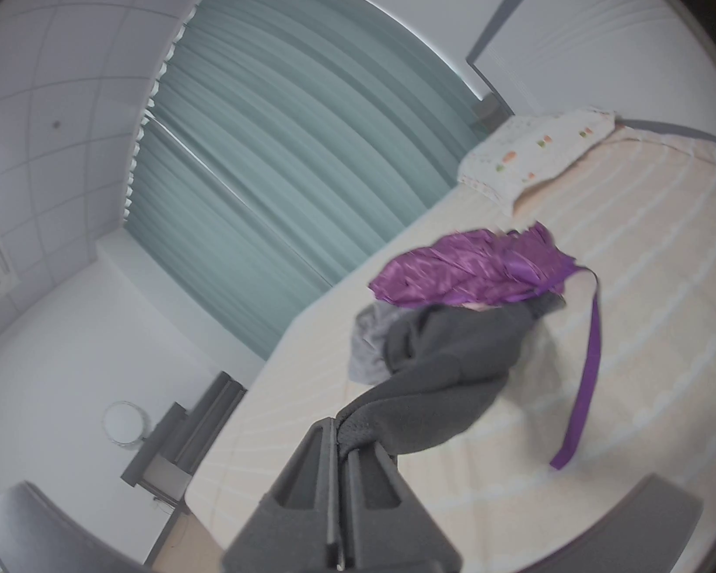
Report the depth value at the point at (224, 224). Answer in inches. Roughly 72.3 in.
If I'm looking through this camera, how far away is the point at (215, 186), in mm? 1652 mm.
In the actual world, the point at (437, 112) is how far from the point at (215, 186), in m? Straight line: 1.788 m.
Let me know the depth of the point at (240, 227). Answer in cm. Approximately 182.4 cm.
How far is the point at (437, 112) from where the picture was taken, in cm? It's roughly 118.8 cm from the lens.
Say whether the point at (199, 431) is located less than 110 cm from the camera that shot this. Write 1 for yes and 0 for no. 0
